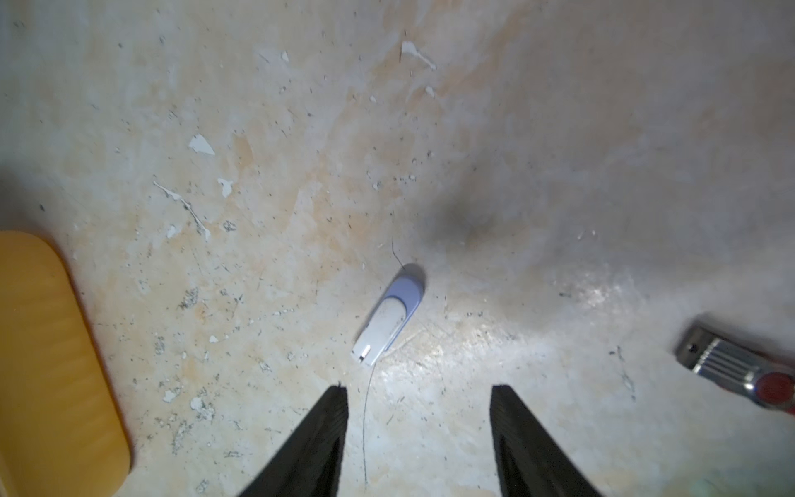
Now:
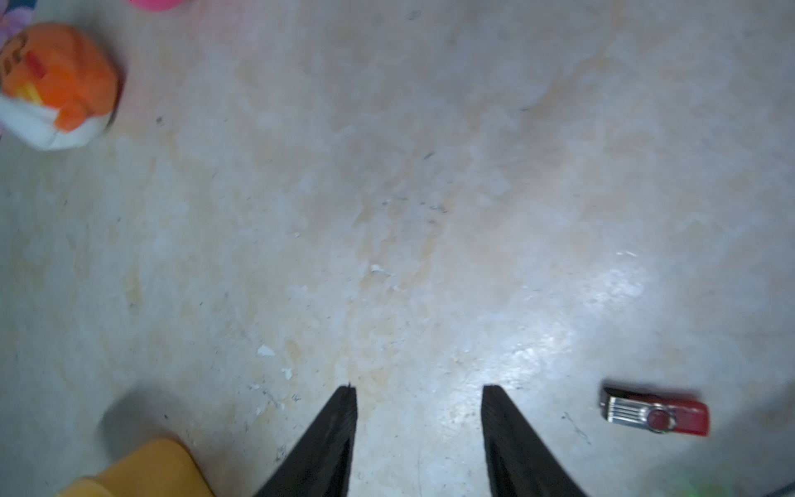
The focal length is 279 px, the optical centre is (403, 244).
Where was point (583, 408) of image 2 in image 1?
[648, 347]
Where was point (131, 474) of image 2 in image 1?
out of view
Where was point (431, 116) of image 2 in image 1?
out of view
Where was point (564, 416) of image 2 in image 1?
[613, 352]
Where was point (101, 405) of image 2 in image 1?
out of view
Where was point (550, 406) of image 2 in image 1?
[599, 332]
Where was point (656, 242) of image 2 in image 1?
out of view
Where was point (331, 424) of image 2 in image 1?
on the gripper
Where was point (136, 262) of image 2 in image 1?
out of view
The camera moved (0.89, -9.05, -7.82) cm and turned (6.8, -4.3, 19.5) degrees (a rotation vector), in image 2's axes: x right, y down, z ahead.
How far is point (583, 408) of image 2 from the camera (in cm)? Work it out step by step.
Match in image 1: (648, 347)
Lens distortion: small, but non-square pixels can throw off triangulation
Depth ≈ 19.5 cm
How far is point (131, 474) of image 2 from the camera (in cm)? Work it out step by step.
Match in image 1: out of view, so can't triangulate
Depth ≈ 27.3 cm
